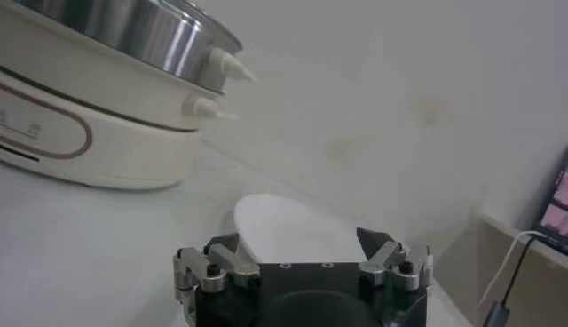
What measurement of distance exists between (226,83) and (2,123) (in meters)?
0.485

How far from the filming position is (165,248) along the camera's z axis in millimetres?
291

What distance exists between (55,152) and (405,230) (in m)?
0.733

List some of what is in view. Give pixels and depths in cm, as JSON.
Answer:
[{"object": "plate", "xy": [302, 227], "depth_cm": 49.1}]

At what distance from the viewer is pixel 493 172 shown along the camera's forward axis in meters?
0.722

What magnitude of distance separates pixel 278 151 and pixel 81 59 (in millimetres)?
499

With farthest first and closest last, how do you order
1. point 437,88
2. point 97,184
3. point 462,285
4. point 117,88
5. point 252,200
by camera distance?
point 462,285 > point 437,88 > point 252,200 > point 97,184 > point 117,88

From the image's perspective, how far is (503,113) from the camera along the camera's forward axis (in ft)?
2.289

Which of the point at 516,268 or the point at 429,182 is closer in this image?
the point at 516,268

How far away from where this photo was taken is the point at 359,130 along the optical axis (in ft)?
2.351

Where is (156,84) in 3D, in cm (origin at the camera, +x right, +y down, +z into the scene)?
(-13.7, -8.9, 30.8)

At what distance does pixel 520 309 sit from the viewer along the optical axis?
54.2 centimetres

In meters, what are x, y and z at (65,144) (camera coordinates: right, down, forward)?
(-0.220, -0.024, 0.288)

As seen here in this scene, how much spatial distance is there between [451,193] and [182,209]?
657 millimetres

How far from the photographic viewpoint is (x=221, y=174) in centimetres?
58.0

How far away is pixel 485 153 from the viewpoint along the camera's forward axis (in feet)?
2.346

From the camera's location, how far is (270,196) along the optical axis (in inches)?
19.36
